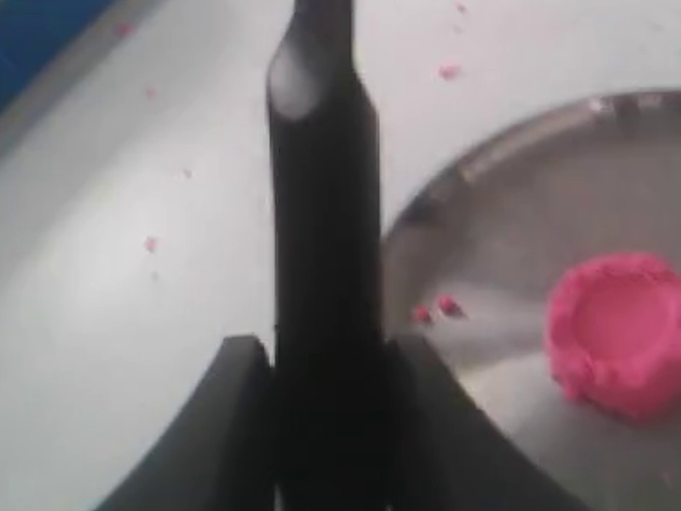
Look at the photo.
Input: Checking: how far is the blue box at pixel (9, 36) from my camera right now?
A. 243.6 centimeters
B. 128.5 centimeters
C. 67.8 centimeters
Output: C
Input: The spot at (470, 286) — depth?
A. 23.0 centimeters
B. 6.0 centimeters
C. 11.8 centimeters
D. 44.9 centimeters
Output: D
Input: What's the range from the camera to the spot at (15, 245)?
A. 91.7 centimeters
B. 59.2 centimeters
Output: B
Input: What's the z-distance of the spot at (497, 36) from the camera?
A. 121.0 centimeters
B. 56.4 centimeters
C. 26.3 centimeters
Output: B
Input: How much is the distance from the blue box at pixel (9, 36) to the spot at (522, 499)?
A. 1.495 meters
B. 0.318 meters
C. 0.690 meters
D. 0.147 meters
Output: C
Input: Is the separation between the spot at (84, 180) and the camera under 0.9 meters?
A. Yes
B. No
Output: A
